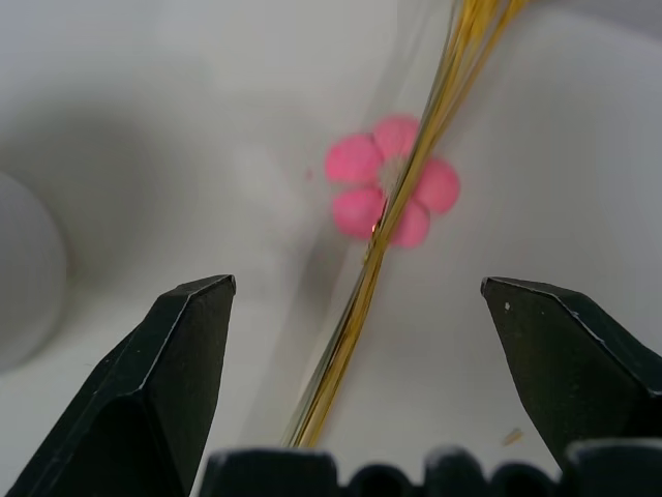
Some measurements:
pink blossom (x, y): 358,211
